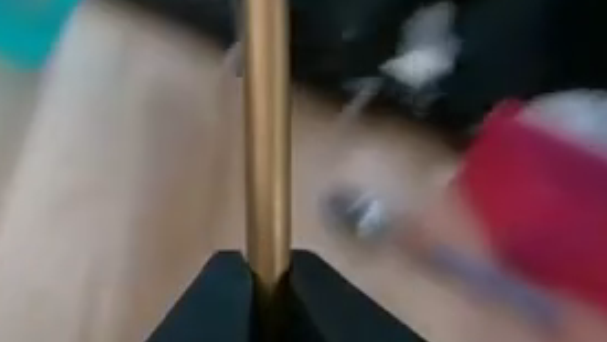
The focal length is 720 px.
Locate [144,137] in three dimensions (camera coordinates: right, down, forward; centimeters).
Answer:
(-9.1, -1.9, 39.9)

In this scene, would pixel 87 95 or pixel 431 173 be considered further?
pixel 431 173

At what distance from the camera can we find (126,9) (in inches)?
20.54

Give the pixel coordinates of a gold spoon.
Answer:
(261, 25)

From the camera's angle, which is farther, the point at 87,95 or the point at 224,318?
the point at 87,95

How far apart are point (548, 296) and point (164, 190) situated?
277 mm

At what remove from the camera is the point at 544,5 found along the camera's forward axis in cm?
16.5

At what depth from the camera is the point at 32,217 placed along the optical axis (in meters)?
0.302

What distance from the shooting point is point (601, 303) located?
1.725ft

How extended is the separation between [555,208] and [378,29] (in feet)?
1.139

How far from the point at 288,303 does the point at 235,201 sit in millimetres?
309

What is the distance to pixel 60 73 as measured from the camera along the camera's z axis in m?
0.405

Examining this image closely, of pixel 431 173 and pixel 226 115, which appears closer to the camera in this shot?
pixel 226 115

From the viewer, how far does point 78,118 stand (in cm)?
38.0

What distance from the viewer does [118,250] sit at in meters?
0.315

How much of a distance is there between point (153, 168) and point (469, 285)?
8.21 inches

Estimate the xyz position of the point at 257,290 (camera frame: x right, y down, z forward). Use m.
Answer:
(-0.006, 0.015, 0.092)

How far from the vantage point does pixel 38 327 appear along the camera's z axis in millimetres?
259
